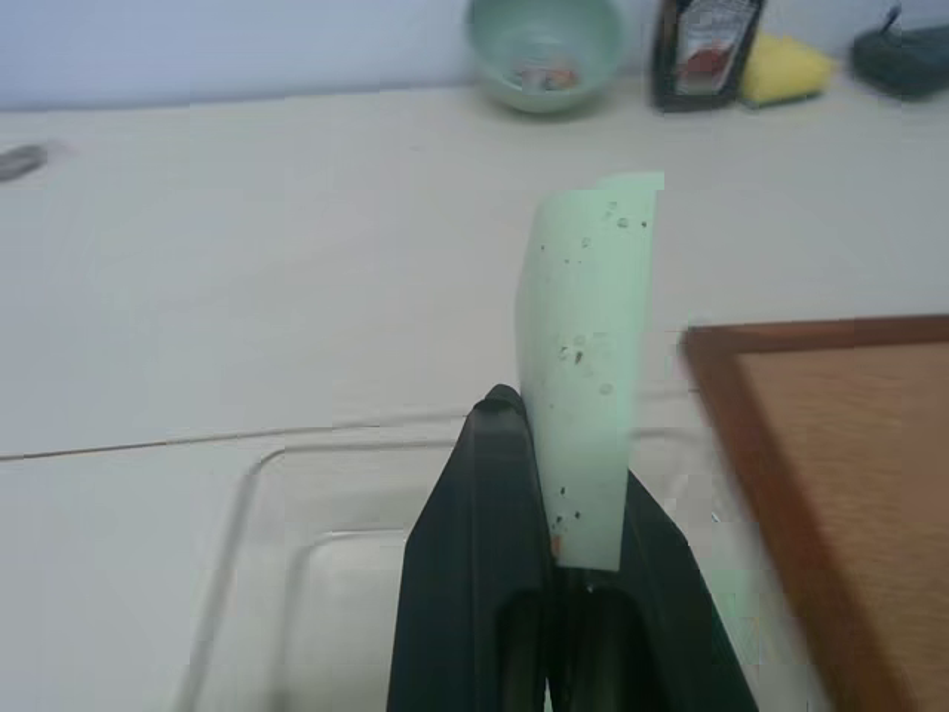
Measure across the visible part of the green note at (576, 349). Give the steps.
Real size ≈ 4.2 cm
Edges: (555, 537), (596, 185)
Size in pixels = √((596 - 555)² + (537 - 185)²) = 354 px
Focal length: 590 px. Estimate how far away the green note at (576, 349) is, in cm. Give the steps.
Distance = focal length · real size / size in pixels = 590 · 4.2 / 354 = 7.0 cm
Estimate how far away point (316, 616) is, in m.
0.20
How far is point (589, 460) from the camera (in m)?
0.07
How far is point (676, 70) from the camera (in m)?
0.45
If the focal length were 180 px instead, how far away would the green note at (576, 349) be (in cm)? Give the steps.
Distance = focal length · real size / size in pixels = 180 · 4.2 / 354 = 2.1 cm
